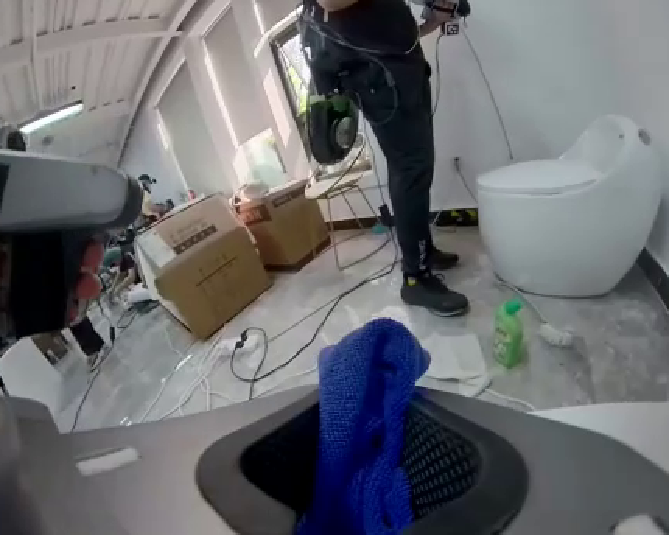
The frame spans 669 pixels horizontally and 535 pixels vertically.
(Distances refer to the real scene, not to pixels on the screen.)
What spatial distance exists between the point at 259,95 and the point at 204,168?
5.429 feet

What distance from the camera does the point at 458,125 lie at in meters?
1.19

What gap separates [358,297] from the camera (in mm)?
1138

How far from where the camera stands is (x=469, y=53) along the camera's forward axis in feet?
2.99

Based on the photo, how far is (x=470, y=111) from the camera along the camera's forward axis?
1095mm

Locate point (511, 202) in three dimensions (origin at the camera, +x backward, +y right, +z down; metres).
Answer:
(-0.603, 0.554, -0.205)

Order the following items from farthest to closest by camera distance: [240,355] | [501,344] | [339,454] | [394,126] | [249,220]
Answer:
[249,220], [240,355], [394,126], [501,344], [339,454]

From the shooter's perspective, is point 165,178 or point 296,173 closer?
point 296,173

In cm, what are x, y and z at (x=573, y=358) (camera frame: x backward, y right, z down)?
(-45.3, 67.9, 27.6)

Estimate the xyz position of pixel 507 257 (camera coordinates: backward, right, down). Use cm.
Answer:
(-72.7, 63.7, -3.5)

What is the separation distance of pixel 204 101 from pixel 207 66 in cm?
46.2

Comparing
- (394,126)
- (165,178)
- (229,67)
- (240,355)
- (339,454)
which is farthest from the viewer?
(165,178)

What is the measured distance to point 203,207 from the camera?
1.23 m

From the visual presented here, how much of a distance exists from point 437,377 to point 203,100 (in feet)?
11.33

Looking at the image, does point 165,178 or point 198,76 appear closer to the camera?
point 198,76

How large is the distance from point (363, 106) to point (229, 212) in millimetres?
977

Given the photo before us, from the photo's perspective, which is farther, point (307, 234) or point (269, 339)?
point (307, 234)

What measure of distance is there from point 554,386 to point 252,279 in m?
1.53

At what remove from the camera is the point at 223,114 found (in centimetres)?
245.3

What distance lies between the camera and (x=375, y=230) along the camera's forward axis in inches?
70.65

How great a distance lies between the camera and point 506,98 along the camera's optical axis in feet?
3.03

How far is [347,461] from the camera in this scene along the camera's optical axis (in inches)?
2.94

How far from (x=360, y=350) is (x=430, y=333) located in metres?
0.79
